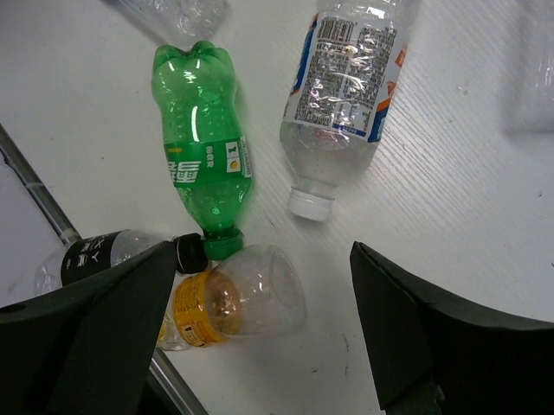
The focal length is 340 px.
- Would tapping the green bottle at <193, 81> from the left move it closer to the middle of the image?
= yes
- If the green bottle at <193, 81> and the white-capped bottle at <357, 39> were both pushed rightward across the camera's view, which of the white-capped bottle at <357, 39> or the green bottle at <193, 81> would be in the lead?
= the white-capped bottle
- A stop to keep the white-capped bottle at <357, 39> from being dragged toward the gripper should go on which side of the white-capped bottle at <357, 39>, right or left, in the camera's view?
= left
